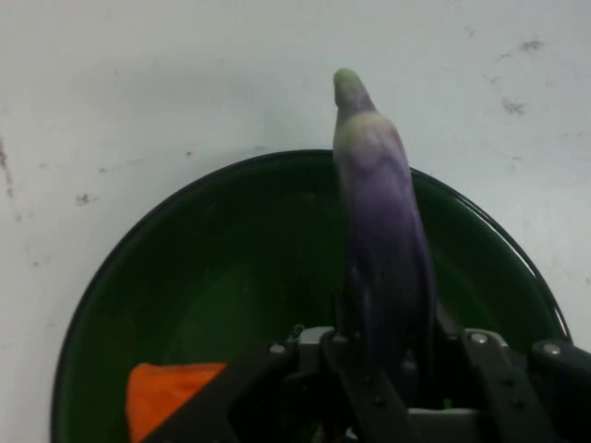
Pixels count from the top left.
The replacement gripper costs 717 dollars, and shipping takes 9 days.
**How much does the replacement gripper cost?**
The replacement gripper costs 717 dollars.

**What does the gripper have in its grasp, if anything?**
The gripper seems to be holding a purple toy eggplant with a pale green tip.

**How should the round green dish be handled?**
Keep it level and grip the rim.

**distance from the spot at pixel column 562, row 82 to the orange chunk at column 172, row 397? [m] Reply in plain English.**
My estimate is 0.25 m.

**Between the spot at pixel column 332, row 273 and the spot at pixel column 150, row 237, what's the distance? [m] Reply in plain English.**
Somewhere around 0.09 m.

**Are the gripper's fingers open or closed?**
Closed around an object.

